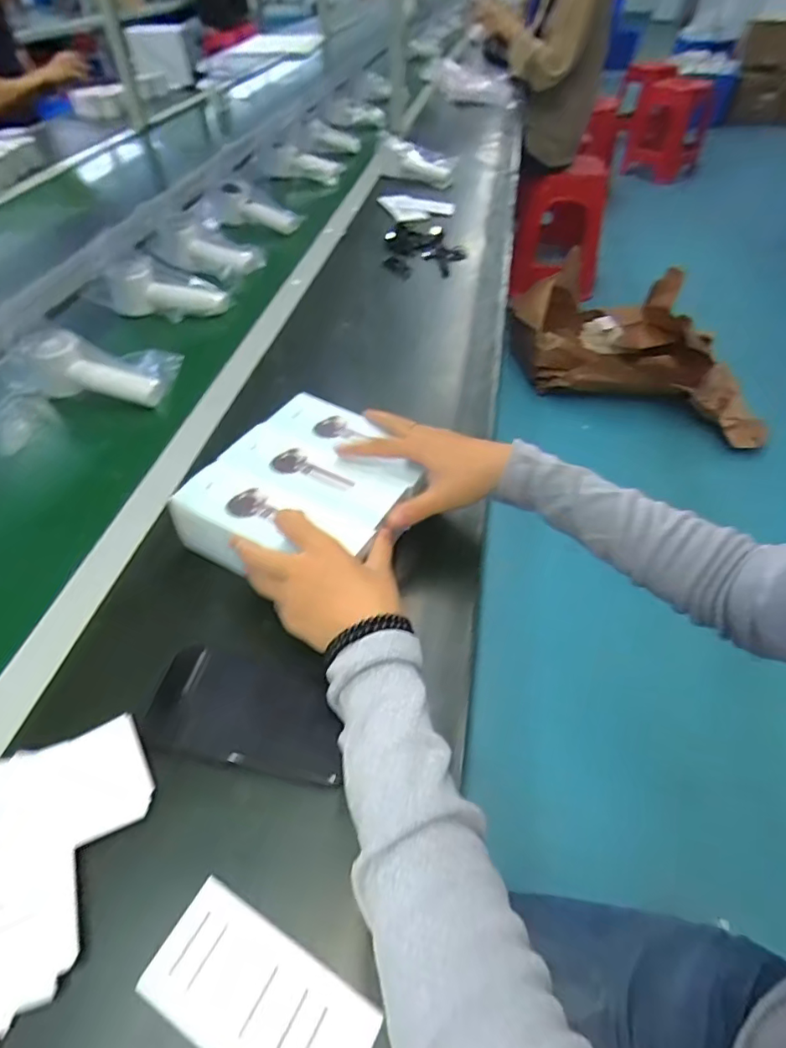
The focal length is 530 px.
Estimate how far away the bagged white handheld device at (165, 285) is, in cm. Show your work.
Edges: (107, 267), (216, 316)
Real size ≈ 17.3 cm
Size in pixels = √((216 − 107)² + (316 − 267)²) = 120 px
Depth = focal length × real size ÷ size in pixels = 530 × 17.3 ÷ 120 = 76.4 cm
